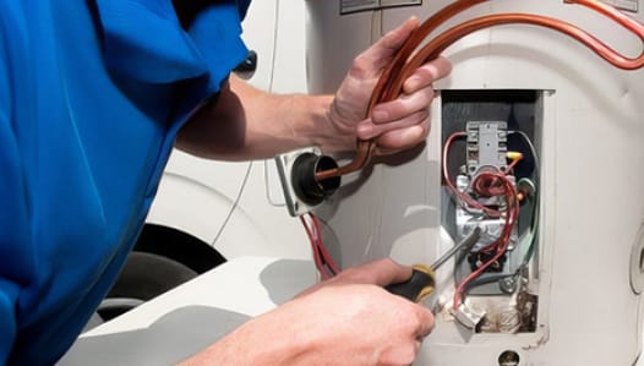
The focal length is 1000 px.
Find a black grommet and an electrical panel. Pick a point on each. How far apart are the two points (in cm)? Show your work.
Black grommet: pixel (310, 180), depth ≈ 104.3 cm
Electrical panel: pixel (494, 206), depth ≈ 99.8 cm
Gap across the image ≈ 18.6 cm
Depth gap = 104.3 - 99.8 = 4.5 cm
Total distance = sqrt(gap across the image^2 + depth gap^2) = sqrt(18.6^2 + 4.5^2) = 19.1 cm
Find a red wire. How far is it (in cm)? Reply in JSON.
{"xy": [501, 239], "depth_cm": 99.6}
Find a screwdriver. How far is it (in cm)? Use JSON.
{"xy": [427, 273], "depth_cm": 97.5}
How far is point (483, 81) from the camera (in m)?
0.966
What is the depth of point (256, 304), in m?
1.259
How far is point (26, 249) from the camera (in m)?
0.782
